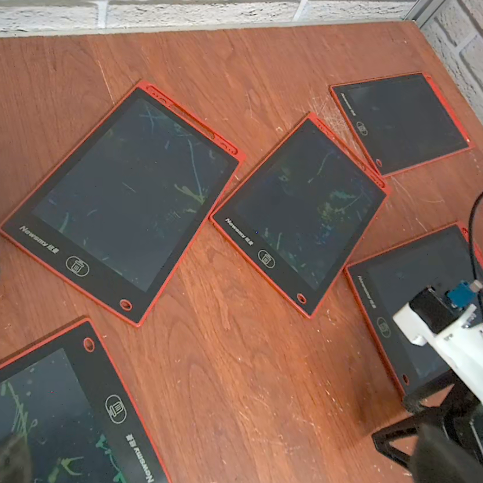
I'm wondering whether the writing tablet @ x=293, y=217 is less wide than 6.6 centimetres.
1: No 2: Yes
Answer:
1
